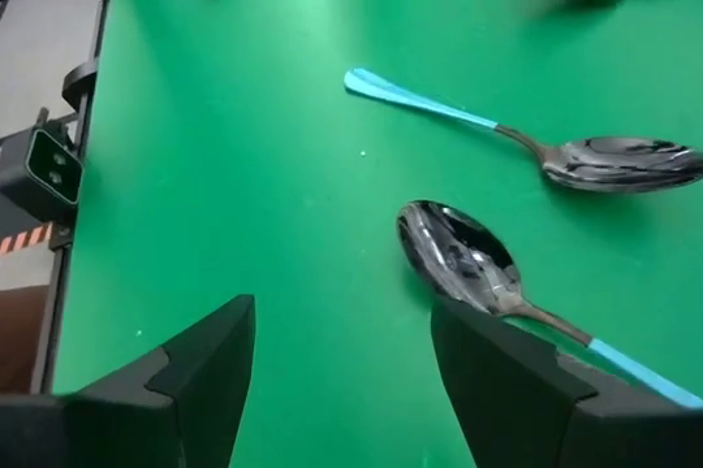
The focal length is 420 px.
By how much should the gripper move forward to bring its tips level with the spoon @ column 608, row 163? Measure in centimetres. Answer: 9.7 cm
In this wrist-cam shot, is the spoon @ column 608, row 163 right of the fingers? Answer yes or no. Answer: Yes
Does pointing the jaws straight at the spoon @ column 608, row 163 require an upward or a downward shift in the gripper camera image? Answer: Up
